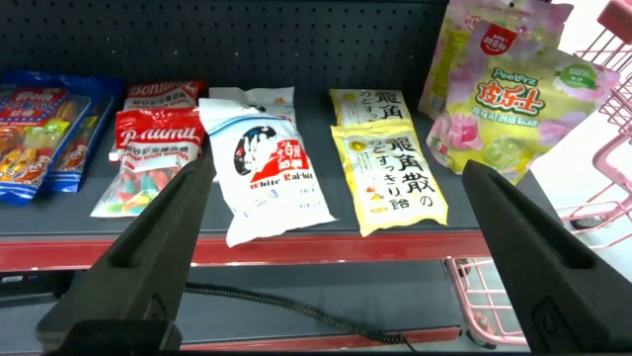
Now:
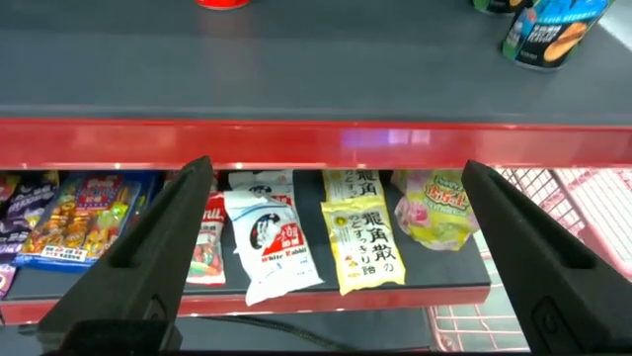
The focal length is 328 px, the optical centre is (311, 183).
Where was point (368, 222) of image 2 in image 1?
[395, 147]
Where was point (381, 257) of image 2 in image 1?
[415, 189]
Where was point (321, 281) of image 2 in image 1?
[333, 218]
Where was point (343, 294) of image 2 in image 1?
[364, 235]
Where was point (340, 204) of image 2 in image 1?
[355, 128]
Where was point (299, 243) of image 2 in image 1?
[303, 166]
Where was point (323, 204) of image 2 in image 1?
[333, 127]
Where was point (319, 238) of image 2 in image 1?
[329, 169]
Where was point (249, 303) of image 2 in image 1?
[231, 244]
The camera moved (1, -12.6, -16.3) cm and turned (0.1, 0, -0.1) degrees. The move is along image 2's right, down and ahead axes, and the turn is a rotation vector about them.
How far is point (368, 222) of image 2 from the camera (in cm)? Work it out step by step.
In image 1: (395, 147)
Lens distortion: small
Corrected for the turn = (395, 147) rotated by (-0.1, 0, 0.1) degrees = (395, 148)
Disparity in y = 148 - 222 = -74 px
Pixels from centre = 148 - 183 = -35 px
Depth = (focal length * move down - pixels from centre * move ahead) / disparity = (328 * (-12.6) - (-35) * (-16.3)) / (-74) = (-4132.8 - 570.5) / (-74) = -4703.3 / (-74) = 63.6 cm
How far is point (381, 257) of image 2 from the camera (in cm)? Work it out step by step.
In image 1: (415, 189)
Lens distortion: small
Corrected for the turn = (415, 189) rotated by (-0.1, 0, 0.1) degrees = (415, 190)
Disparity in y = 190 - 257 = -67 px
Pixels from centre = 190 - 183 = 7 px
Depth = (focal length * move down - pixels from centre * move ahead) / disparity = (328 * (-12.6) - 7 * (-16.3)) / (-67) = (-4132.8 - (-114.1)) / (-67) = -4018.7 / (-67) = 60.0 cm
